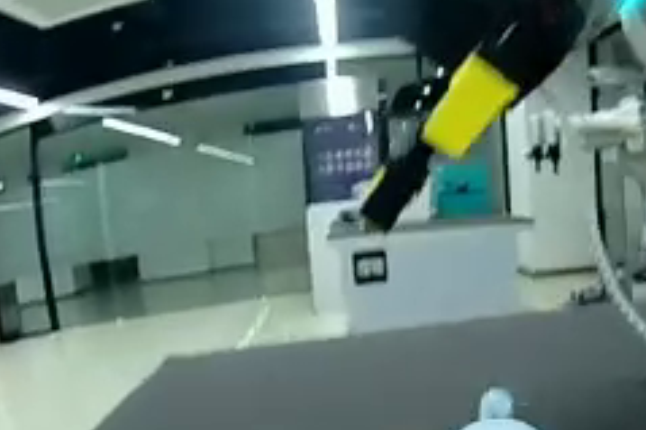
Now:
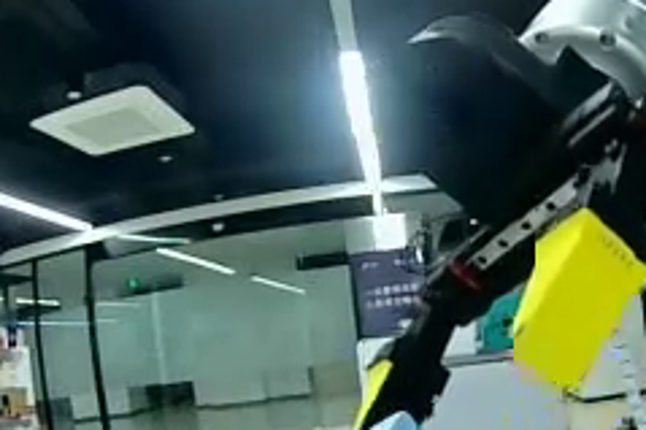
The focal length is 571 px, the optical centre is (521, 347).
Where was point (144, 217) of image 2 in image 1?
[91, 88]
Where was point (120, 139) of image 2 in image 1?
[71, 9]
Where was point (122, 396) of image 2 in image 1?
[67, 275]
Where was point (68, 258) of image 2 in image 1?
[13, 137]
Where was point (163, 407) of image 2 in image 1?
[108, 284]
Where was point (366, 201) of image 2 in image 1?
[320, 66]
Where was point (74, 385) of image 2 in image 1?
[19, 269]
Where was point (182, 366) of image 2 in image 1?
[127, 240]
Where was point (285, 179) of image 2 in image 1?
[240, 44]
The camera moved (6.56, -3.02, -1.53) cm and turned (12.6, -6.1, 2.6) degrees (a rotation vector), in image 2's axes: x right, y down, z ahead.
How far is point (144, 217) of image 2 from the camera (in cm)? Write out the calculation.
Match in image 1: (91, 88)
Lens distortion: too large to triangulate
Depth: about 456.1 cm
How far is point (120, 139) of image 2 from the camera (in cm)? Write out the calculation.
Match in image 1: (71, 9)
Lens distortion: too large to triangulate
Depth: about 314.6 cm
